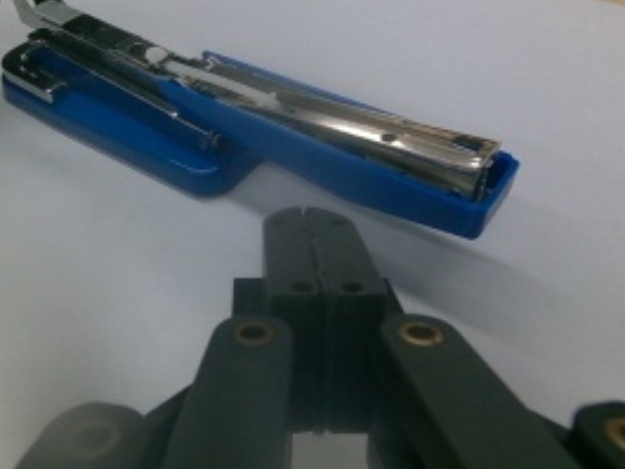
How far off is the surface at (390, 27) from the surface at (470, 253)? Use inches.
5.6
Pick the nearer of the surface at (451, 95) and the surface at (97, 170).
surface at (97, 170)
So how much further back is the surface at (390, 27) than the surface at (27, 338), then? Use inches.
4.5
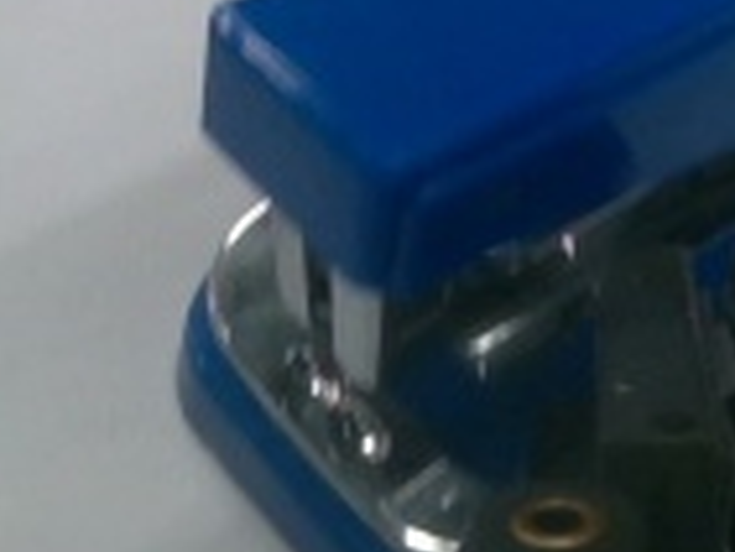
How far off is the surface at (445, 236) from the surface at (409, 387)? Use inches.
1.2
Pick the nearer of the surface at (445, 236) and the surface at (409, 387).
surface at (445, 236)
